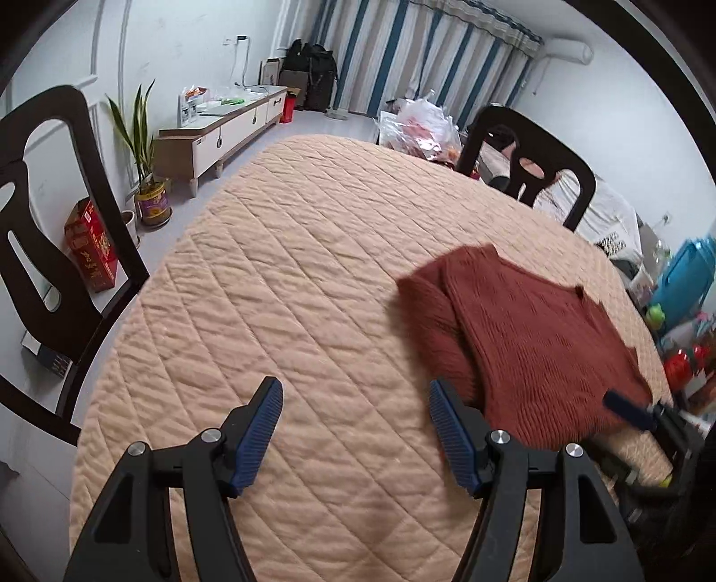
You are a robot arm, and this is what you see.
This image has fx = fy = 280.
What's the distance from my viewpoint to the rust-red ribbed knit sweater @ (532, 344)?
That's 18.7 centimetres.
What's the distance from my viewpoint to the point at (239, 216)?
That's 21.6 centimetres.
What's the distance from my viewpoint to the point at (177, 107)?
That's 90.8 centimetres.
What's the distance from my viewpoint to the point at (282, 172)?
That's 28.0 centimetres.
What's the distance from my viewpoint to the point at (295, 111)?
That's 272.1 centimetres.
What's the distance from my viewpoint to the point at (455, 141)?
That's 120.2 centimetres.
